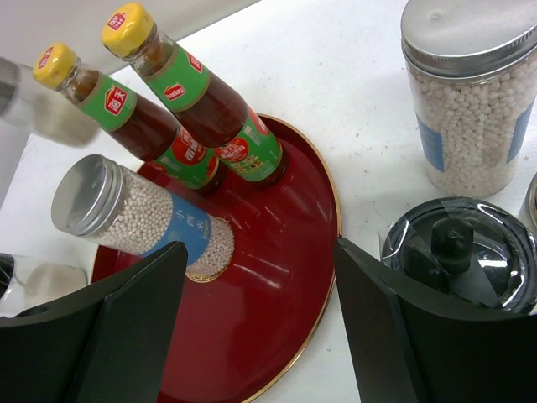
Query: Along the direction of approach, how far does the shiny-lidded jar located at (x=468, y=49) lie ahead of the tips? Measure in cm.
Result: Roughly 5.0 cm.
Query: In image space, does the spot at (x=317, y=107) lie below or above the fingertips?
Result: The spot at (x=317, y=107) appears above the fingertips in the picture.
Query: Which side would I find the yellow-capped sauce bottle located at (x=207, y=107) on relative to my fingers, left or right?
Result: Should be left.
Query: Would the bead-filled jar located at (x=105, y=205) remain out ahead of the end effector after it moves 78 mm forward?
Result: No
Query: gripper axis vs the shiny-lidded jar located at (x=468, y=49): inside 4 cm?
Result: No
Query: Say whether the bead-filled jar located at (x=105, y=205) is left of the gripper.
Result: Yes
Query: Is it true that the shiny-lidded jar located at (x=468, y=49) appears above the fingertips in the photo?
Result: Yes.
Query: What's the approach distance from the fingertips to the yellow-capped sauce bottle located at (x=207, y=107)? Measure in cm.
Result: About 12.8 cm, forward only.
